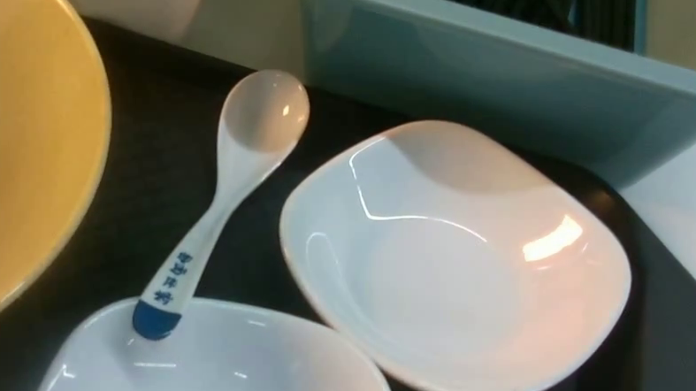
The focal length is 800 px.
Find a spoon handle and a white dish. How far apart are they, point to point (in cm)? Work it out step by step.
Spoon handle: at (172, 287), depth ≈ 29.9 cm
White dish: at (458, 266), depth ≈ 35.5 cm
Offset across the image ≈ 12.3 cm
Depth offset = 35.5 - 29.9 = 5.6 cm
Total distance = √(offset across the image² + depth offset²) = √(12.3² + 5.6²) = 13.5 cm
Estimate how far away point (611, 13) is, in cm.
46.2
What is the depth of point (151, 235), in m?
0.357
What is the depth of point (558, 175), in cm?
38.3
